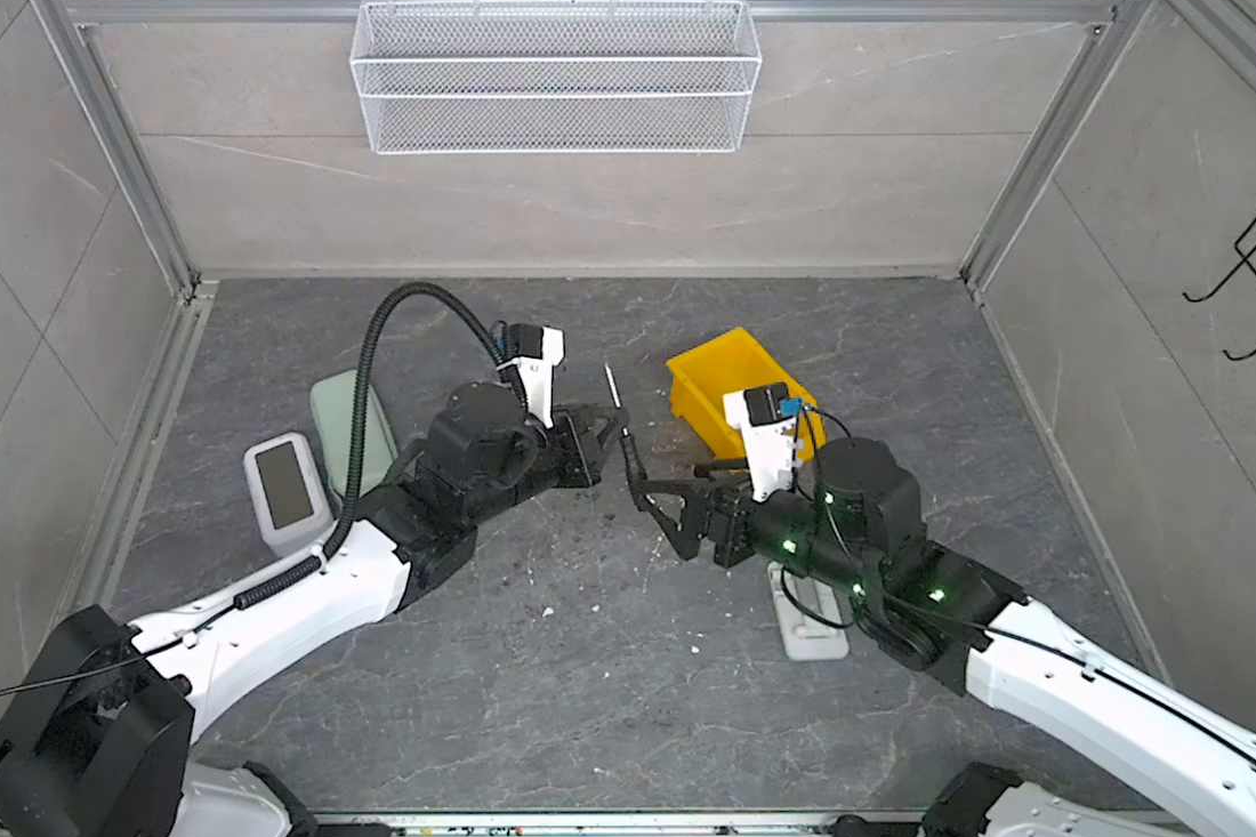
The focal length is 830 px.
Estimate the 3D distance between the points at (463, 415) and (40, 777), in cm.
32.1
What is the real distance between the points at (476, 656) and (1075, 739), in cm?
55.1
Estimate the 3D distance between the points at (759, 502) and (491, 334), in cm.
26.2
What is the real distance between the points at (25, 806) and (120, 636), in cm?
9.2
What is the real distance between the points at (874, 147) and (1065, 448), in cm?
47.4
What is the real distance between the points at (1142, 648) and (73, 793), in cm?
105.4
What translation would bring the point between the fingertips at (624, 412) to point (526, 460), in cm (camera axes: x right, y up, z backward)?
-9.0, -3.1, 10.2
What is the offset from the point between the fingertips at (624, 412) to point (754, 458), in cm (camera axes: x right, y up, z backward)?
9.6, -2.9, 10.6
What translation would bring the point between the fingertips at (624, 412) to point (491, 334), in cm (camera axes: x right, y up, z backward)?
-12.0, 7.3, 7.7
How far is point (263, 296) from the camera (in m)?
1.217
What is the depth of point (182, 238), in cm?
122.5
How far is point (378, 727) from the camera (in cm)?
83.3
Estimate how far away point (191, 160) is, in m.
1.116
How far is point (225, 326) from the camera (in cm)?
118.2
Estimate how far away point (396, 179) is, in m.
1.152
